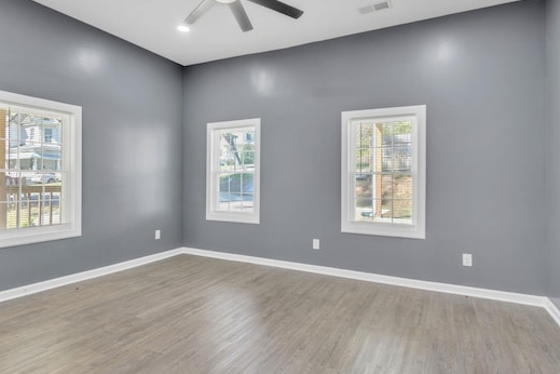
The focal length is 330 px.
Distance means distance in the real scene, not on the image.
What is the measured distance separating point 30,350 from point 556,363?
3.75m

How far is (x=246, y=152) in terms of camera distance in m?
5.15

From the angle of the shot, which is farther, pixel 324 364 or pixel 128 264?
pixel 128 264

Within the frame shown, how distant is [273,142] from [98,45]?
2630 millimetres

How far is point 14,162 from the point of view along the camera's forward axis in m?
3.50

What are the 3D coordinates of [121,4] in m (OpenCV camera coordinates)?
(-1.75, -2.01, 3.57)

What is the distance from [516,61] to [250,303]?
3782 mm

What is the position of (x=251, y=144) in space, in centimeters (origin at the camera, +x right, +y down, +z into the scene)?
(-44, -67, 510)

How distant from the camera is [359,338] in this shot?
264 centimetres

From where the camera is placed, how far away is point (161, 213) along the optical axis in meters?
5.21

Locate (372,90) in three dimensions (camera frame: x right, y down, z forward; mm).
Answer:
(1185, -1240, 4200)

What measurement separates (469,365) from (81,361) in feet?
8.78

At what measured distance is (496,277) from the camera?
3580mm

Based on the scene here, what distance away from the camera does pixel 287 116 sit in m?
4.75

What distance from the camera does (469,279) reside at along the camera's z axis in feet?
12.1

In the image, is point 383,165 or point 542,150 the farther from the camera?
point 383,165

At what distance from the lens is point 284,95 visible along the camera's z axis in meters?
4.77

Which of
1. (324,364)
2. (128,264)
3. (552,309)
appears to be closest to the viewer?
(324,364)

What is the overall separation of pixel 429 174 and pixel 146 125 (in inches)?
158

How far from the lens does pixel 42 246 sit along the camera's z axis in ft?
12.1

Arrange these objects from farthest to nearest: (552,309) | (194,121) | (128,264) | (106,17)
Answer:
(194,121) → (128,264) → (106,17) → (552,309)

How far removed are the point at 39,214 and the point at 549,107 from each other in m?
5.62

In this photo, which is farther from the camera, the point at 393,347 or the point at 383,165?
the point at 383,165
